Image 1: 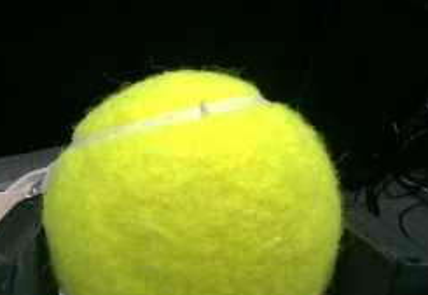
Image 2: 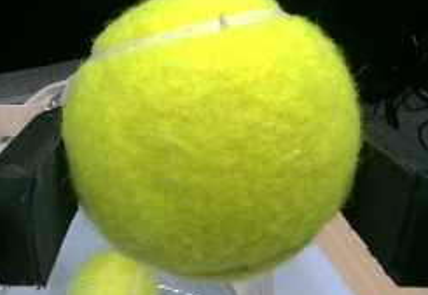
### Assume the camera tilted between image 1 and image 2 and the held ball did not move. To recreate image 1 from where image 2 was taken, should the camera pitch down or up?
Up

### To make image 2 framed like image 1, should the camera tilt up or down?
Up

